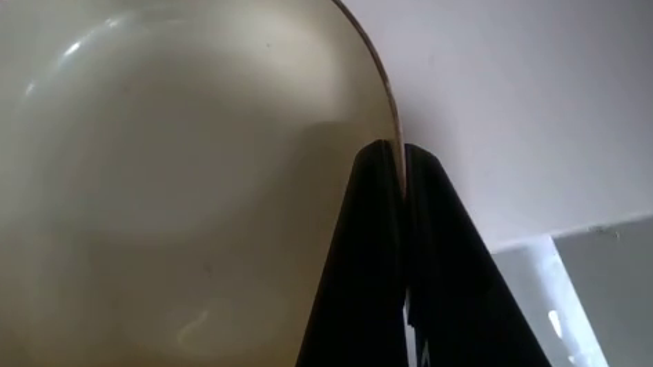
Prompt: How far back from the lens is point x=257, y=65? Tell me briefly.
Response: About 0.173 meters.

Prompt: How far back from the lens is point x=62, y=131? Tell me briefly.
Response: About 0.177 meters.

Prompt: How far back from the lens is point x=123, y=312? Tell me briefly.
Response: About 0.176 meters.

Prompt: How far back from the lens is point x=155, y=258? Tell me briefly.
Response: About 0.179 meters.

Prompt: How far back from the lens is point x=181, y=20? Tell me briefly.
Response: About 0.172 meters.

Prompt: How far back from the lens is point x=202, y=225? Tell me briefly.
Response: About 0.178 meters.

